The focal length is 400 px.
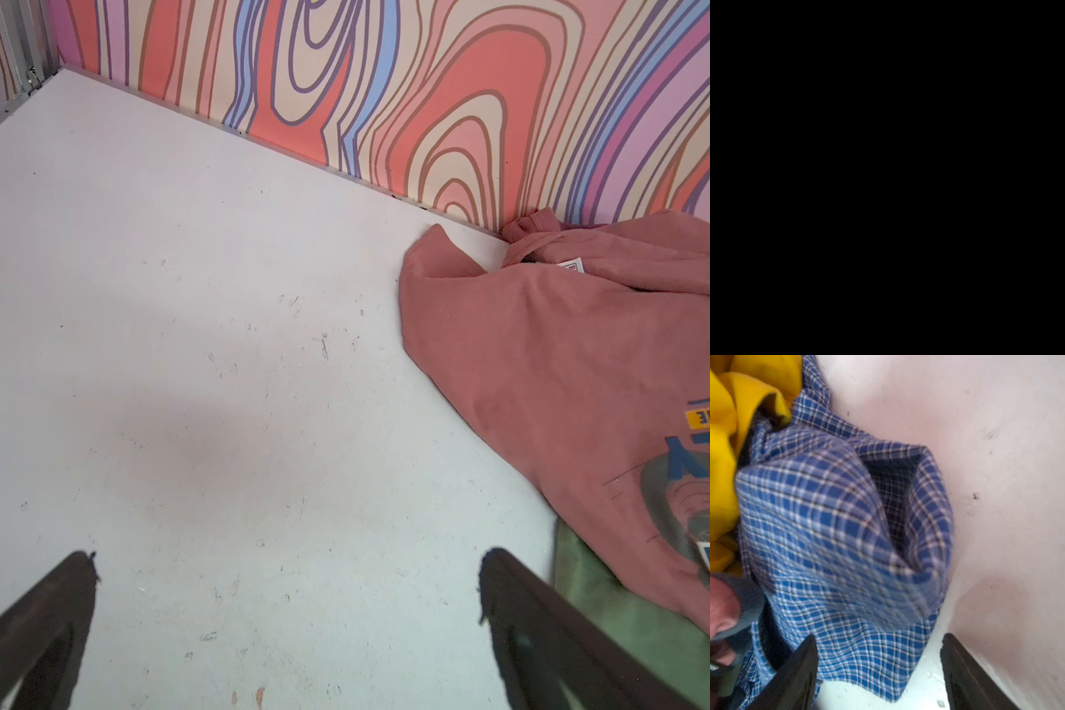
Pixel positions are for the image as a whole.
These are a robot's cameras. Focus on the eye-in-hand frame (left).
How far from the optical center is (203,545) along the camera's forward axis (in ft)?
0.681

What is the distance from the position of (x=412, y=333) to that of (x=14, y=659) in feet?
0.981

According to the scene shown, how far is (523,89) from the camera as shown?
402 mm

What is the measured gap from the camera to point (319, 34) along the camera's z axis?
36.5cm

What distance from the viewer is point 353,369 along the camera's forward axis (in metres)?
0.308

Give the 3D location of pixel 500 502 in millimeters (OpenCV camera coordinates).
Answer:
(98, 96, 301)

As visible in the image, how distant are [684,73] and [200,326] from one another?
1.505 feet

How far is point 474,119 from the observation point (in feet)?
1.378

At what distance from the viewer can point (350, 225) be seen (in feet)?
1.284

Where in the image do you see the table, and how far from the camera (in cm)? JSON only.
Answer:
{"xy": [82, 309], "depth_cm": 24.0}

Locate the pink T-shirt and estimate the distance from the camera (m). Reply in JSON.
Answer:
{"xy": [576, 368], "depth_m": 0.311}

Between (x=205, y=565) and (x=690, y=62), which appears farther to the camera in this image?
(x=690, y=62)

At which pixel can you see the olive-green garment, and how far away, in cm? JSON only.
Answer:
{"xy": [624, 614], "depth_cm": 28.4}

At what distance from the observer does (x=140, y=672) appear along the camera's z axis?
0.172 m

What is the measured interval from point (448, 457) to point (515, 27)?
34.5 centimetres

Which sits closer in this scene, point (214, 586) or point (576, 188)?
point (214, 586)

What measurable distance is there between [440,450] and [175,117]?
381 mm

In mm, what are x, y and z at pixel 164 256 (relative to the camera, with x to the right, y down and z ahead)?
(-149, -72, 287)

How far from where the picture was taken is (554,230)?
435 millimetres

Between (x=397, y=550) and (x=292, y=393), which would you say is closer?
(x=397, y=550)
